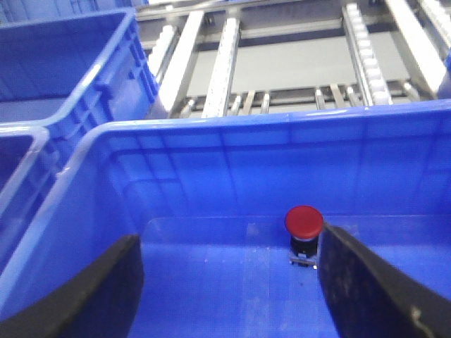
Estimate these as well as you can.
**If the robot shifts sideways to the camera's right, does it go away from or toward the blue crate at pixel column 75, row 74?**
Away from.

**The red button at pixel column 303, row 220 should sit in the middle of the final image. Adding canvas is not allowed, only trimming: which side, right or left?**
Left.

